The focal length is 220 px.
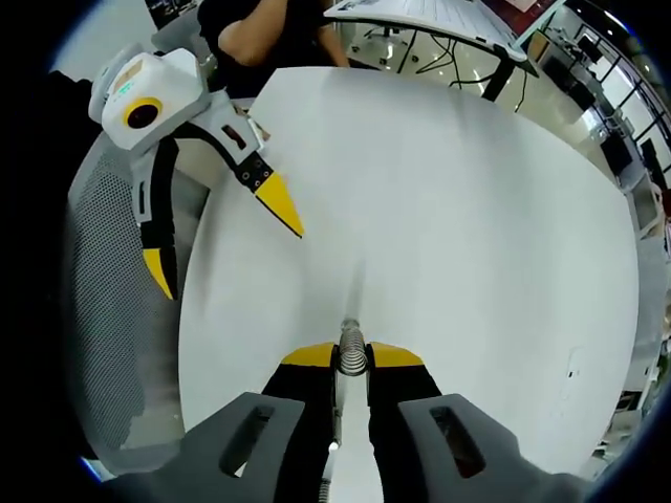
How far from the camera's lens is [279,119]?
0.882 ft

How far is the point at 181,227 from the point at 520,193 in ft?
1.506

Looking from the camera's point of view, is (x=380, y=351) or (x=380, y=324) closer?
(x=380, y=351)

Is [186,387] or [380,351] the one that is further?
[186,387]

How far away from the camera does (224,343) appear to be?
19.8 centimetres

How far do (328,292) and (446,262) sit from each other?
126mm

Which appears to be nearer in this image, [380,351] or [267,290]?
[380,351]

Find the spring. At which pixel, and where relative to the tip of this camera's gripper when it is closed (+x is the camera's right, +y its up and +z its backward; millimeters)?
[353,351], offset (1, 8, 19)

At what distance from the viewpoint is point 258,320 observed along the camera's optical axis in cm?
20.5

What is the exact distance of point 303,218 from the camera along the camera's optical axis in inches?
9.11

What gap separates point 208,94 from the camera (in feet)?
0.346

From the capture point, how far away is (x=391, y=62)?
1.431m

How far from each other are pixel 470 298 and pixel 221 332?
27.1cm

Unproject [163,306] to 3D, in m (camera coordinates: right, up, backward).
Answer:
(-0.238, -0.078, -0.212)

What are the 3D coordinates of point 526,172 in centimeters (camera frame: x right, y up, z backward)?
(29.2, 12.0, -25.2)

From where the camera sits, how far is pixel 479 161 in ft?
0.829

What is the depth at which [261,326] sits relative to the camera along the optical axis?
0.204m

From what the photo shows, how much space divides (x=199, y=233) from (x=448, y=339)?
12.03 inches
